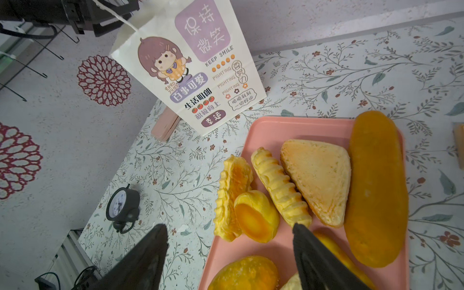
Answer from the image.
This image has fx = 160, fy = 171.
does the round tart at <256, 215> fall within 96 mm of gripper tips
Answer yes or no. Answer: no
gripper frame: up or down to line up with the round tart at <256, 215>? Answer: To aim directly at the round tart at <256, 215>, the end effector must shift, in its own frame, down.
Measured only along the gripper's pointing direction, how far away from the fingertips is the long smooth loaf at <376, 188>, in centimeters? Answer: Around 9.6 cm to go.
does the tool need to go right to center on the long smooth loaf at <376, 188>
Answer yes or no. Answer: yes
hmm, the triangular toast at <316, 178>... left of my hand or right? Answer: I'm going with right.
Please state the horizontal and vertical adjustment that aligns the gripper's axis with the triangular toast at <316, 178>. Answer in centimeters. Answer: It's 13.5 cm right and 7.3 cm down in the gripper's frame.
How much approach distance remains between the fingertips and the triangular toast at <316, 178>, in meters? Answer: Looks like 0.136 m.
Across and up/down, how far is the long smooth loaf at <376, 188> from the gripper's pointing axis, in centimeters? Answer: To center the long smooth loaf at <376, 188> on the tool axis, the gripper moves 18.8 cm right and 5.6 cm down.
